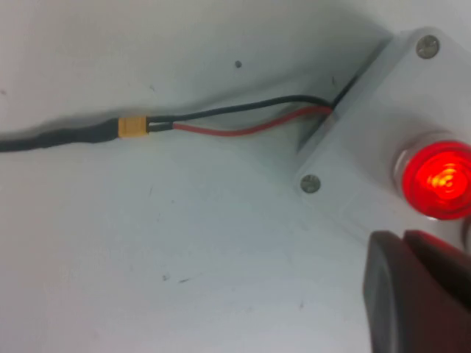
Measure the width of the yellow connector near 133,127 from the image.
1.1 cm.

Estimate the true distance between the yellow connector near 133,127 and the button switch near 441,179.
15.4 cm.

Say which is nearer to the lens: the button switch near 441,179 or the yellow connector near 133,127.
The button switch.

